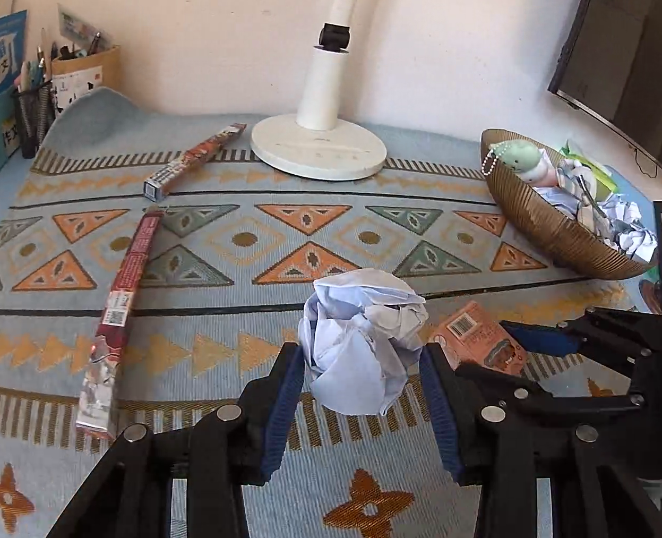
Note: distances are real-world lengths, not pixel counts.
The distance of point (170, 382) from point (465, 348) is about 17.3 cm.
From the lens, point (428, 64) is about 39.2 cm away.
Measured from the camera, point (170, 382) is 15.1 cm away.
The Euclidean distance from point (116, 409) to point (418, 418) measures 16.3 cm.
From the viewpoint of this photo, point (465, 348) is 18.6 cm away.
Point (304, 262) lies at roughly 23.2 cm from the camera.
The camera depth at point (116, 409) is 13.2 cm.
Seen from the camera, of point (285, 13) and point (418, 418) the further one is point (285, 13).
